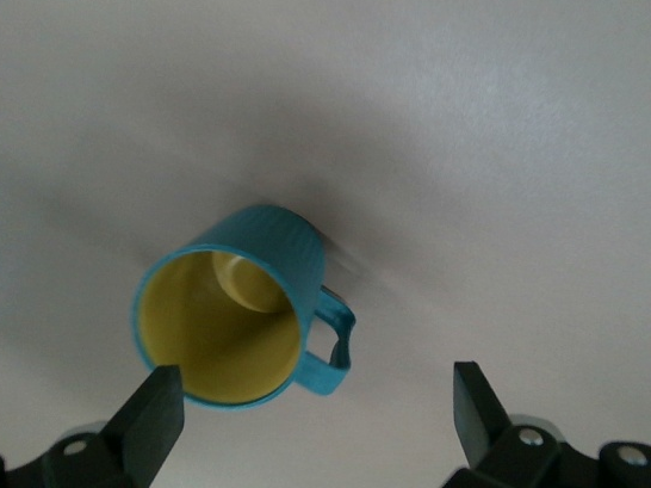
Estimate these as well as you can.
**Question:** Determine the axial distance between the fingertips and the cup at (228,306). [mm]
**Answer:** 133 millimeters or so.

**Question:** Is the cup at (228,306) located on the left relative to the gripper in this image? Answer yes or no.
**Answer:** Yes

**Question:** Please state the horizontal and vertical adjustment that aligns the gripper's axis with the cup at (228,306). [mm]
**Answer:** You'd move 66 millimeters to the left and 22 millimeters down.

